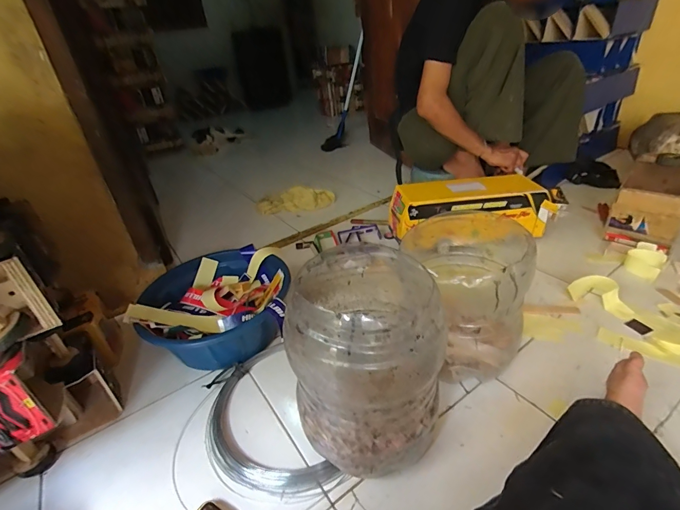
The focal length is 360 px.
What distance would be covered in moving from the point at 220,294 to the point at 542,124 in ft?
3.818

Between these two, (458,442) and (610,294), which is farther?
(610,294)

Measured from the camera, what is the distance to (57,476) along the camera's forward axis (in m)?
0.652

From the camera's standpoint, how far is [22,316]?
55.4 centimetres

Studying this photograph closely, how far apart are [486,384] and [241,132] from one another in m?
2.486

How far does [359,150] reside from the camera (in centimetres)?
202.1

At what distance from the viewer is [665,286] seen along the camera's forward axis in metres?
0.906

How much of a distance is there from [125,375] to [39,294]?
0.393 meters

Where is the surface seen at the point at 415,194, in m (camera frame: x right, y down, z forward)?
(0.216, -0.175, 1.041)

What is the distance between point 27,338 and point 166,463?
0.313 meters

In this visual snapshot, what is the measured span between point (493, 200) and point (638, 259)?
399mm

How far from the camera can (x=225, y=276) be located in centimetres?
101.4

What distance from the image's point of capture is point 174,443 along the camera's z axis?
2.237 ft

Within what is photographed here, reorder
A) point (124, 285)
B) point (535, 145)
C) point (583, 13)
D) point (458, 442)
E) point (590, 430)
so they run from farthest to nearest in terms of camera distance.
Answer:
point (583, 13) > point (535, 145) > point (124, 285) > point (458, 442) > point (590, 430)

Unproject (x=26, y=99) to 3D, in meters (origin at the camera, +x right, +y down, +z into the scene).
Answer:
(-0.629, -0.311, 0.730)

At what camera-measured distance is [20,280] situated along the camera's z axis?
1.755ft

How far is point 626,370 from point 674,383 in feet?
0.542

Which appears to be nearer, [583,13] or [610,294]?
[610,294]

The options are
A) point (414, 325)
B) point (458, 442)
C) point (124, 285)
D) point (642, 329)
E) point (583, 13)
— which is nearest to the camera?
point (414, 325)

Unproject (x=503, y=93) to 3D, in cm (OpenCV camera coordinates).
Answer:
(46.2, -45.6, 102.5)

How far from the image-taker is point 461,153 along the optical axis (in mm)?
1207

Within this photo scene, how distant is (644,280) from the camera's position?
935 millimetres

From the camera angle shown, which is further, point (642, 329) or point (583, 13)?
point (583, 13)
